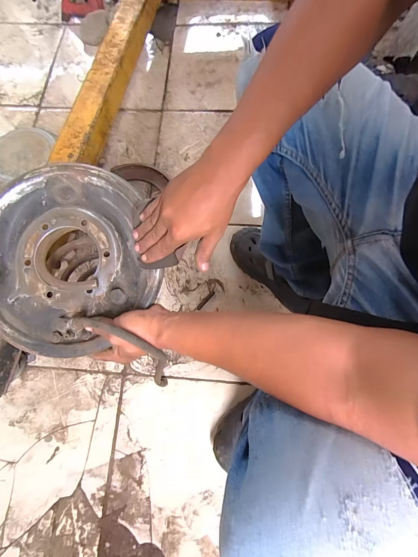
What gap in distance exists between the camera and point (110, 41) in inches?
27.92

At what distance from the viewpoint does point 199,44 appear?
1038 mm

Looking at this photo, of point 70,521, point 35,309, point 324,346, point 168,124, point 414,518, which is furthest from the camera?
point 168,124

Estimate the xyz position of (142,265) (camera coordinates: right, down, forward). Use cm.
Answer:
(-9.3, -1.7, 36.6)

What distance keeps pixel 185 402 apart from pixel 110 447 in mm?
183

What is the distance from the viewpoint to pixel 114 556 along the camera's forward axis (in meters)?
0.487

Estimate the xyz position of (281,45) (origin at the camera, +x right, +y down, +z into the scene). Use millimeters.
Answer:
(64, -209, 258)

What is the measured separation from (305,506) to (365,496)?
40 mm

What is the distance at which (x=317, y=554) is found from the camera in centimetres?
15.2

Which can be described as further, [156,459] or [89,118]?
[89,118]

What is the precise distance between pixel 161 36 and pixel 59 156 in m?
0.720

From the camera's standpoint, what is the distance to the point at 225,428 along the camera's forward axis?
533 mm

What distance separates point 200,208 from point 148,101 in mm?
777

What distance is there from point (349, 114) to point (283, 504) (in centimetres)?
42.4

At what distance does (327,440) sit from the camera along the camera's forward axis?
0.206m

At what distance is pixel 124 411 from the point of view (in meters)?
0.571

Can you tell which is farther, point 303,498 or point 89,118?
point 89,118

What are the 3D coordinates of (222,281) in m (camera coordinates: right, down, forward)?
(0.031, 0.009, 0.685)

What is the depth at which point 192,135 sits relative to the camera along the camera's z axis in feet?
2.804

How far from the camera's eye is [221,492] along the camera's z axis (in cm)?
52.5

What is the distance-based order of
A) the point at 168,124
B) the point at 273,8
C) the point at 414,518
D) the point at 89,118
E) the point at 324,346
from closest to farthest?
the point at 414,518 → the point at 324,346 → the point at 89,118 → the point at 168,124 → the point at 273,8

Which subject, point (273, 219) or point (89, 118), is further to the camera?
point (89, 118)

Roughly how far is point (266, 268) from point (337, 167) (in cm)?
26.6
